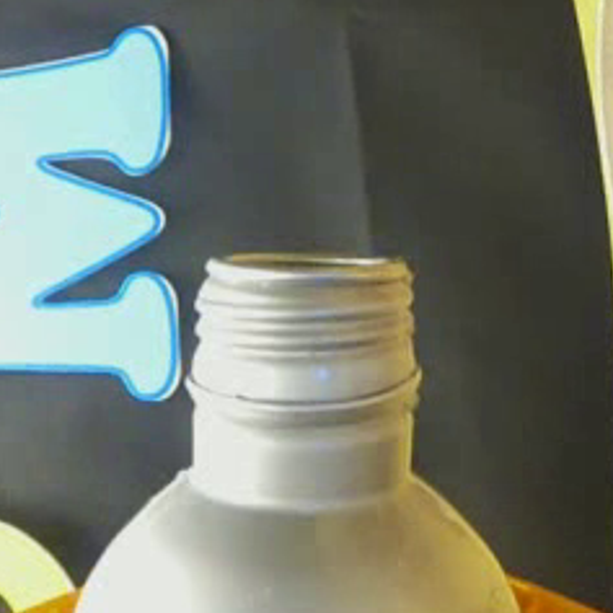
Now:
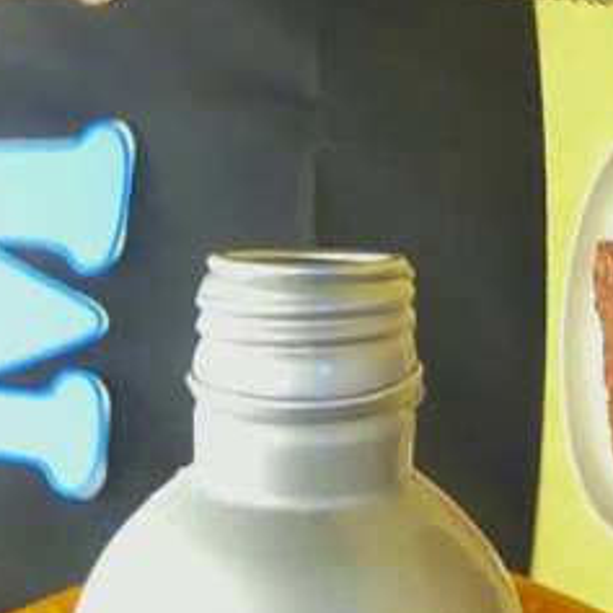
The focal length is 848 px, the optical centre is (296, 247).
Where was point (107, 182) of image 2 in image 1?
[146, 83]
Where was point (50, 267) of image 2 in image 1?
[101, 175]
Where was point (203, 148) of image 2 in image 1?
[233, 36]
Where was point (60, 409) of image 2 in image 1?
[131, 314]
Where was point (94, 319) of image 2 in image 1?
[151, 218]
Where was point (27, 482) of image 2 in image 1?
[106, 391]
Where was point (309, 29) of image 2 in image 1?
out of view
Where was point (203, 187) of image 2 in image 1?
[239, 72]
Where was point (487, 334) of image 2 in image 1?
[543, 183]
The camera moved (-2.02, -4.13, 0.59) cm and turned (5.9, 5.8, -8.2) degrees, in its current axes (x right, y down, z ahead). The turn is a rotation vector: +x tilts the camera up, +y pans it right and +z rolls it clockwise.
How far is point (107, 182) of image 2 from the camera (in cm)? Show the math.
Same point in image 1: (146, 83)
Lens distortion: too large to triangulate
Depth by eye: about 64.8 cm
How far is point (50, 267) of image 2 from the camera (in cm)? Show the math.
Same point in image 1: (101, 175)
Lens distortion: too large to triangulate
Depth by eye: about 63.2 cm
